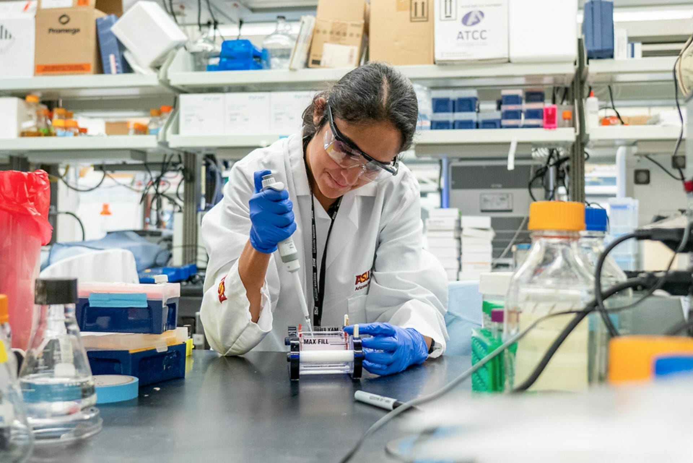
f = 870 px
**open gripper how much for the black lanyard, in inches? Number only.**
0.9

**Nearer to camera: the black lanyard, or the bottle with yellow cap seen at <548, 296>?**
bottle with yellow cap

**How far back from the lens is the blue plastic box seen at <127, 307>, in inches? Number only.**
44.5

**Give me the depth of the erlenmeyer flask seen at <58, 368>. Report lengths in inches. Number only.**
37.3

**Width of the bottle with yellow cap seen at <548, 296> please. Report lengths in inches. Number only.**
3.2

